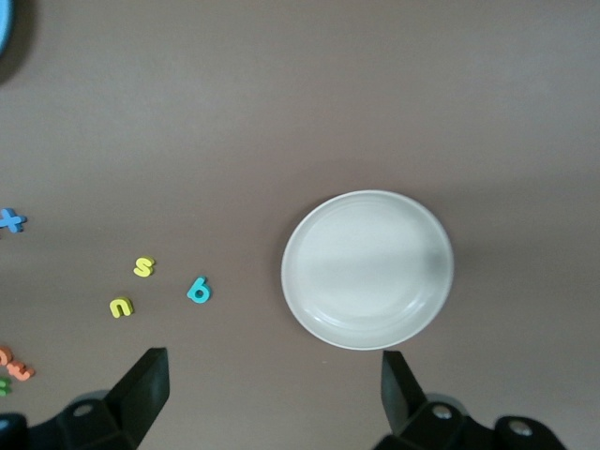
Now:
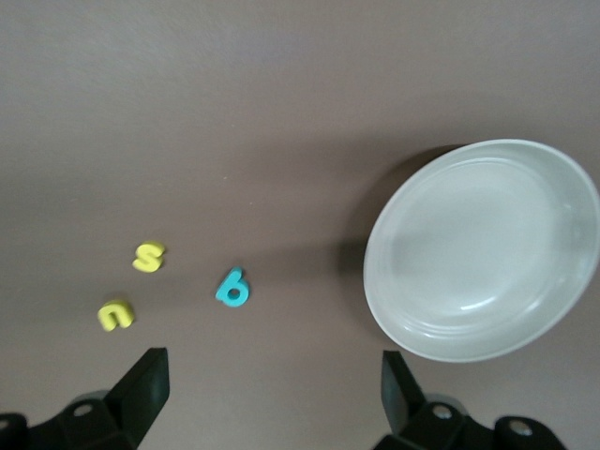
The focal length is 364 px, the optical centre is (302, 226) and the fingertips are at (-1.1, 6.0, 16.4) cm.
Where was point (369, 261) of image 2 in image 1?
[286, 273]
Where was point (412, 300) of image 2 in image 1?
[323, 304]
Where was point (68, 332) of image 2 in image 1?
[90, 318]
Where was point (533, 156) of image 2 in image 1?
[398, 202]
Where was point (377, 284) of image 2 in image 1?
[294, 291]
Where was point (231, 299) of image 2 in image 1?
[197, 297]
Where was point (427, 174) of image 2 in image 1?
[322, 213]
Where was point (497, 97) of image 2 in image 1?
[369, 163]
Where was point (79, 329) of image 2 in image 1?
[96, 316]
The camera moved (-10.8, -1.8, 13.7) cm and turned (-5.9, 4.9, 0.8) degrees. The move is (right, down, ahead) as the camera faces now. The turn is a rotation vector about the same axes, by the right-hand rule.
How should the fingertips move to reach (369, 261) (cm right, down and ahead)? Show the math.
In image 1: (286, 273)
Lens distortion: small
With the camera's turn undone = (286, 273) rotated by (5.9, -4.9, -0.8) degrees = (255, 236)
Parallax in x = 255 - 369 = -114 px
Pixels from centre = 255 - 302 = -47 px
Depth = (focal length * move right - pixels from centre * move ahead) / parallax = (364 * (-10.8) - (-47) * 13.7) / (-114) = (-3931.2 - (-643.9)) / (-114) = -3287.3 / (-114) = 28.8 cm
Right of the camera = (x - centre x) * depth / focal length = (369 - 302) * 28.8 / 364 = 5.3 cm
Down from the camera = (y - centre y) * depth / focal length = (261 - 226) * 28.8 / 364 = 2.8 cm
From the fingertips = (right, down, depth) - fingertips = (5.3, 2.8, 28.8) - (-1.1, 6.0, 16.4) = (6.4, -3.2, 12.4) cm
Between the fingers? no
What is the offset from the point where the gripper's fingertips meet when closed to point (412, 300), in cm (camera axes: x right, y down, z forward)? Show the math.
In image 1: (323, 304)
Lens distortion: small
With the camera's turn undone = (323, 304) rotated by (5.9, -4.9, -0.8) degrees = (293, 265)
Parallax in x = 293 - 412 = -119 px
Pixels from centre = 293 - 302 = -9 px
Depth = (focal length * move right - pixels from centre * move ahead) / parallax = (364 * (-10.8) - (-9) * 13.7) / (-119) = (-3931.2 - (-123.3)) / (-119) = -3807.9 / (-119) = 32.0 cm
Right of the camera = (x - centre x) * depth / focal length = (412 - 302) * 32.0 / 364 = 9.7 cm
Down from the camera = (y - centre y) * depth / focal length = (300 - 226) * 32.0 / 364 = 6.5 cm
From the fingertips = (right, down, depth) - fingertips = (9.7, 6.5, 32.0) - (-1.1, 6.0, 16.4) = (10.8, 0.5, 15.6) cm
Between the fingers? no
